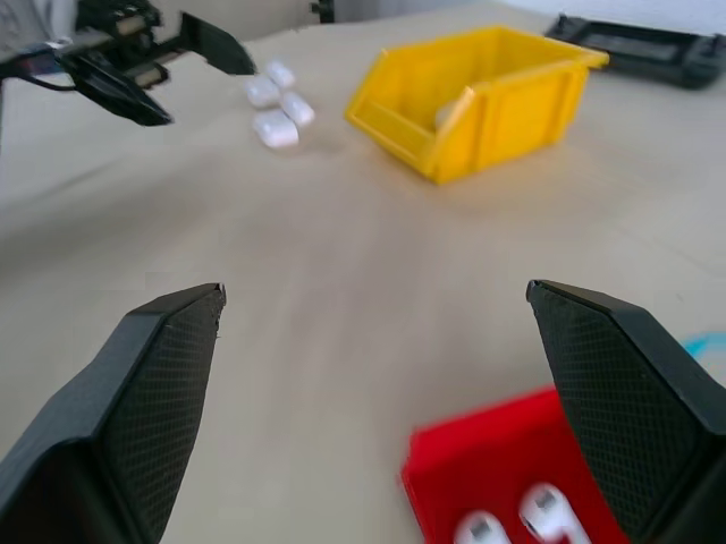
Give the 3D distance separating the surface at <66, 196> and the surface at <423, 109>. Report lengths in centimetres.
Roughly 32.8 cm.

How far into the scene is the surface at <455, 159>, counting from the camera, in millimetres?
Roughly 343 mm from the viewpoint.

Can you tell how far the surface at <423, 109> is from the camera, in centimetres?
Its depth is about 43.7 cm.

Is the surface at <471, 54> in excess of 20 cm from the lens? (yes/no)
yes

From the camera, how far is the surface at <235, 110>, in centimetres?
49.5 cm or so.

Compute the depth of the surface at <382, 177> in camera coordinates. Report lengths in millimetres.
Looks like 386 mm.

